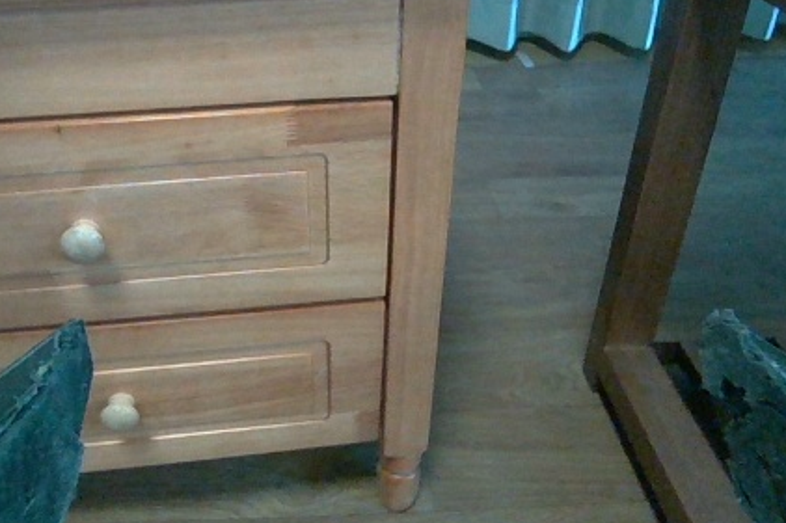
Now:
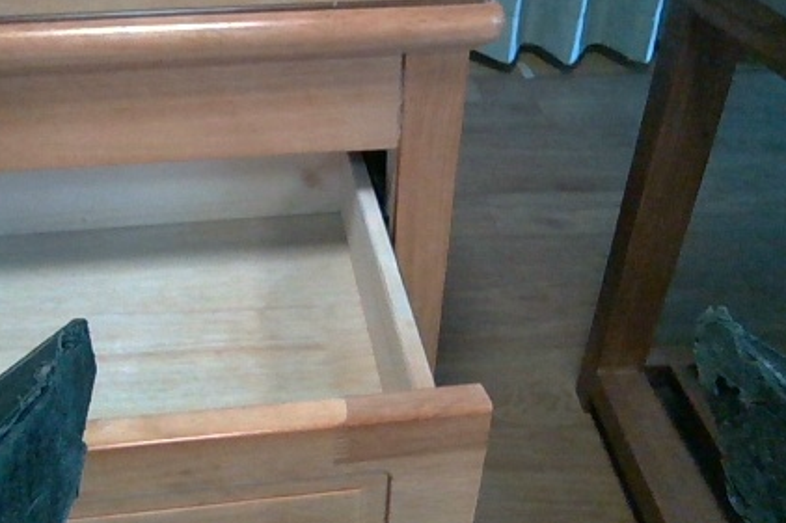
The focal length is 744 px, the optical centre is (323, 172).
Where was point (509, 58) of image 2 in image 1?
[508, 46]
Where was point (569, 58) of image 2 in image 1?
[568, 46]
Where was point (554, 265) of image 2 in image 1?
[557, 247]
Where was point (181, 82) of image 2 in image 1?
[170, 21]
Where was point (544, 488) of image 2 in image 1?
[552, 468]
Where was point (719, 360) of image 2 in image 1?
on the gripper
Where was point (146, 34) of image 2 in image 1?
out of view
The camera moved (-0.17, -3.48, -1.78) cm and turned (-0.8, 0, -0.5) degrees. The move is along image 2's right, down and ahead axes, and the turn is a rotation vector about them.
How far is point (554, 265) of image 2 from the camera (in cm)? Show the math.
Match in image 1: (557, 247)
Lens distortion: small
With the camera's turn undone = (557, 247) rotated by (0.8, 0, 0.5) degrees = (556, 239)
Parallax in y = 239 - 265 = -26 px
Pixels from centre = 239 - 172 = 67 px
Depth = (focal length * move down - pixels from centre * move ahead) / parallax = (744 * (-3.48) - 67 * (-1.78)) / (-26) = (-2589.12 - (-119.26)) / (-26) = -2469.86 / (-26) = 95.0 cm
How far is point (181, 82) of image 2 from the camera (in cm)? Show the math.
Match in image 1: (170, 21)
Lens distortion: small
With the camera's turn undone = (170, 21) rotated by (0.8, 0, 0.5) degrees = (171, 9)
Parallax in y = 9 - 82 = -73 px
Pixels from centre = 9 - 172 = -163 px
Depth = (focal length * move down - pixels from centre * move ahead) / parallax = (744 * (-3.48) - (-163) * (-1.78)) / (-73) = (-2589.12 - 290.14) / (-73) = -2879.26 / (-73) = 39.4 cm
